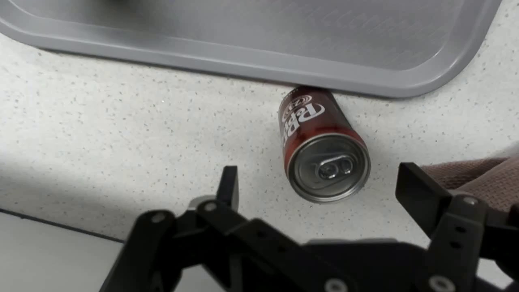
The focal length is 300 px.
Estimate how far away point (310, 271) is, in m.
0.074
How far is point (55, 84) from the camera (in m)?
0.275
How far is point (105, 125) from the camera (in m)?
0.293
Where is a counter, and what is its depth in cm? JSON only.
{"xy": [162, 121], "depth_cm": 29.1}
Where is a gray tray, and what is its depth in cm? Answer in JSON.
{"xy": [243, 61], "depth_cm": 25.0}
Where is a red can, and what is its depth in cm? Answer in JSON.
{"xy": [324, 141], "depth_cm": 18.5}
